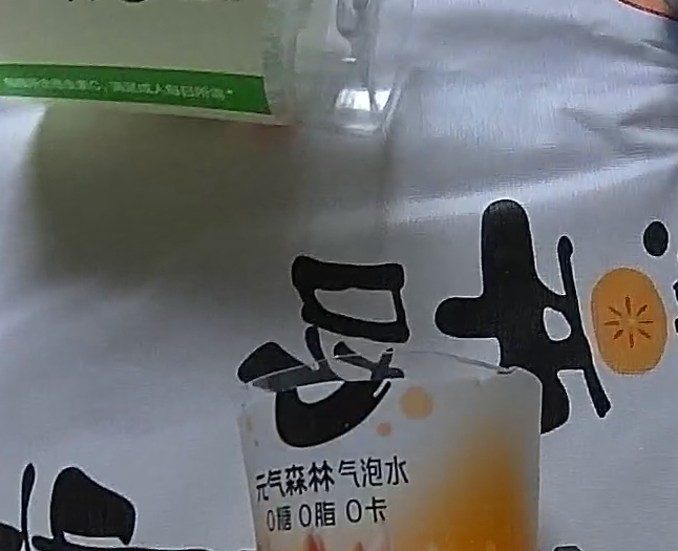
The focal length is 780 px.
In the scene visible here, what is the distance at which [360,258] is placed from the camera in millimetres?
192

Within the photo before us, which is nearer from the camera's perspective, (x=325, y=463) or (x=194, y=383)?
(x=325, y=463)

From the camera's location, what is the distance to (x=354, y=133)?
0.679ft

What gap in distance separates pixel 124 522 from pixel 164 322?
0.05 m

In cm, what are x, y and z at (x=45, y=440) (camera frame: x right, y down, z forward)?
(-7.3, 3.9, 18.2)

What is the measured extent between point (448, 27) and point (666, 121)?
0.223ft

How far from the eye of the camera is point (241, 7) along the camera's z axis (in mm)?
163

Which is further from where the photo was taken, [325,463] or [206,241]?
[206,241]

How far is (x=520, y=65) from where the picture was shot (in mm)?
213

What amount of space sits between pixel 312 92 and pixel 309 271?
0.04 meters

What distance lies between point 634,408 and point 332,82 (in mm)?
106

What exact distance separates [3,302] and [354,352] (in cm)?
9.6

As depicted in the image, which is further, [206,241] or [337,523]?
[206,241]

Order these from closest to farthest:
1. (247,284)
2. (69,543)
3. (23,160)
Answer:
(69,543) < (247,284) < (23,160)

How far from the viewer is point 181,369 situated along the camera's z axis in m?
0.19

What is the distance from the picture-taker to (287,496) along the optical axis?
0.386 feet

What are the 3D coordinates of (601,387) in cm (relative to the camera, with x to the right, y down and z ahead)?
(6.2, 2.6, 17.5)

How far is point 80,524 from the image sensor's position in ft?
0.57

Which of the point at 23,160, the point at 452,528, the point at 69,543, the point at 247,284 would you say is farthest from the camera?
the point at 23,160

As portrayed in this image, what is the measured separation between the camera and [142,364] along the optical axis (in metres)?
0.19

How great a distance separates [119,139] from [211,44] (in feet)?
0.19

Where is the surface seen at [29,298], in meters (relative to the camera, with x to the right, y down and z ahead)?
(-0.082, 0.004, 0.197)

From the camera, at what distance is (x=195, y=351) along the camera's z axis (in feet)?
0.61
